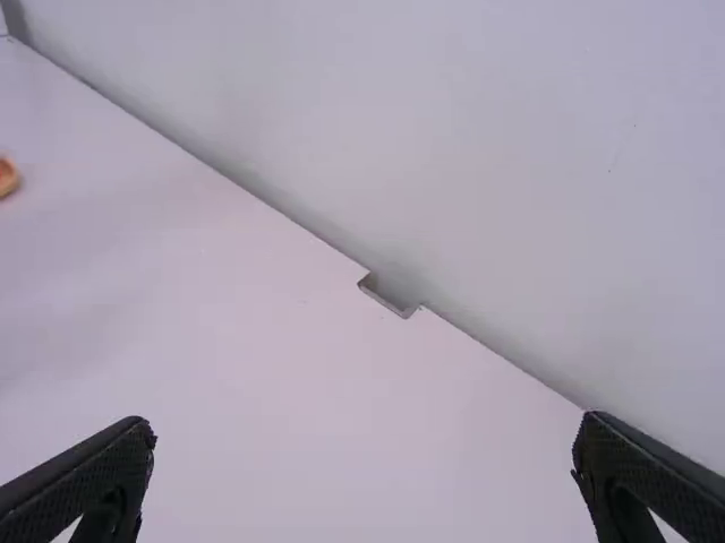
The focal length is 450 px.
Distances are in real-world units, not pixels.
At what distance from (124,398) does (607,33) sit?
1.391 feet

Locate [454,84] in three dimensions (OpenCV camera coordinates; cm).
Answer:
(7.5, -15.9, 36.6)

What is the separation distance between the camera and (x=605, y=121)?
1.035 feet

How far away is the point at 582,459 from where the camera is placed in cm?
9.2

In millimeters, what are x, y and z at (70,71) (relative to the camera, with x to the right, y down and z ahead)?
(-470, -329, 704)

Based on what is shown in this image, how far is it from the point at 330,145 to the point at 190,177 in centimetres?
19.1

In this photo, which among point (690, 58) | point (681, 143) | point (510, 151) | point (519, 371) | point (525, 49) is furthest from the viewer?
point (519, 371)

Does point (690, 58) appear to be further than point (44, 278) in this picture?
No

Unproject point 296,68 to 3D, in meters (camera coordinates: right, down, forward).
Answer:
(-0.069, -0.213, 0.451)

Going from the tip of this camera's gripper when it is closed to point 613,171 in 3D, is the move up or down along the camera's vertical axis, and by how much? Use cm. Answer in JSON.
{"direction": "up", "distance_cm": 11.3}

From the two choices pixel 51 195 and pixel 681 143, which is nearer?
pixel 681 143

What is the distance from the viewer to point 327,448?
0.334 meters

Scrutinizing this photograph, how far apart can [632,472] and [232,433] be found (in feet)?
0.983

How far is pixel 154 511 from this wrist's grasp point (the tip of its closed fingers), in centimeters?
25.4

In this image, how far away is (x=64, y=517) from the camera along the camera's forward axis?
0.069m

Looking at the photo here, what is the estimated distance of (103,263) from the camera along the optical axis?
41.4 cm

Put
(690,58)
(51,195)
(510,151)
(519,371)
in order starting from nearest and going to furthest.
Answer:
(690,58) → (510,151) → (519,371) → (51,195)

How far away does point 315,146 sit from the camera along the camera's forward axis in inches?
19.03

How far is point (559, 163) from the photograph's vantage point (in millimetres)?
347

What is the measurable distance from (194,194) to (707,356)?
527mm

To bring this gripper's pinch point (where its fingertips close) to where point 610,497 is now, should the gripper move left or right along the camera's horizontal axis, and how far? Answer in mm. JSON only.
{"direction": "right", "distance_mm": 46}

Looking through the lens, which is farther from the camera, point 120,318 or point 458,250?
point 458,250

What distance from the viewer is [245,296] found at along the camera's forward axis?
0.423 metres

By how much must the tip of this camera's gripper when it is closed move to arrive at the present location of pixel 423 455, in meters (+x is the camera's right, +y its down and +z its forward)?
(0.046, 0.105, 0.253)

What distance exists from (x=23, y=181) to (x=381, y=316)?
40.7 cm

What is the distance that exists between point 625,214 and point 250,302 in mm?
326

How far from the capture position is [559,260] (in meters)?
0.383
